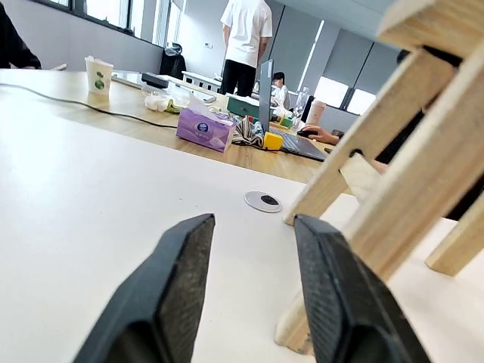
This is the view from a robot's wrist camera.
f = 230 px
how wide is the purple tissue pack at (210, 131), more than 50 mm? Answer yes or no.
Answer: yes
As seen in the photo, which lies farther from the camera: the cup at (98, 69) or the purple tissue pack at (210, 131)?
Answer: The cup sits farther back.
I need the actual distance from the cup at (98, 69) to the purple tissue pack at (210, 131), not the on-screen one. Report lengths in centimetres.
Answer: Approximately 38.6 cm.
